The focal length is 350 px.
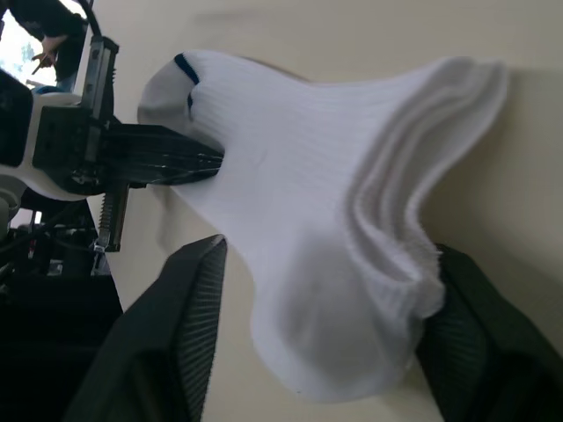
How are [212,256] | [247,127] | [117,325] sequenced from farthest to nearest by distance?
1. [247,127]
2. [212,256]
3. [117,325]

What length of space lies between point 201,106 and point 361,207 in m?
0.157

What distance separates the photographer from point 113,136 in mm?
201

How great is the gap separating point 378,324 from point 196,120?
174mm

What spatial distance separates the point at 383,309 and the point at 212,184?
0.479 ft

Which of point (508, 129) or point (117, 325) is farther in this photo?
point (508, 129)

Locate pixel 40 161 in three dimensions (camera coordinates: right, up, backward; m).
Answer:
(-0.137, 0.027, -0.192)

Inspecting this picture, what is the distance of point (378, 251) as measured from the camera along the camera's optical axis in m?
0.074

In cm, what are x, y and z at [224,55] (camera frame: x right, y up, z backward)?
(-3.3, 8.8, -19.6)

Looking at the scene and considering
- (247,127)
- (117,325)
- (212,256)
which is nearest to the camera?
(117,325)

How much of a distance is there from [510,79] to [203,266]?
0.094m

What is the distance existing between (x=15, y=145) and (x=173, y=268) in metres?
0.176

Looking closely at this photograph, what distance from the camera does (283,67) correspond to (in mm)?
179

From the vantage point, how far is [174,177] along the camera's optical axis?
19.7 centimetres

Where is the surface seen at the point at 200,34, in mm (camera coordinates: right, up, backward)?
(-62, 133, -261)

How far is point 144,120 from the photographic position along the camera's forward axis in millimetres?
226

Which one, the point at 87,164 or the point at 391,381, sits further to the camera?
the point at 87,164

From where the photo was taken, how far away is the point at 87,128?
0.192m

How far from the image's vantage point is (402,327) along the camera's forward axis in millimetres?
70

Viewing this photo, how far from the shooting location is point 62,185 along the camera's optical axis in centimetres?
20.4

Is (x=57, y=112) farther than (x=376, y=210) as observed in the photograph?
Yes

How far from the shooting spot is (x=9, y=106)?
18.3 centimetres

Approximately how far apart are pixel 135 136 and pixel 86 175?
0.121 feet
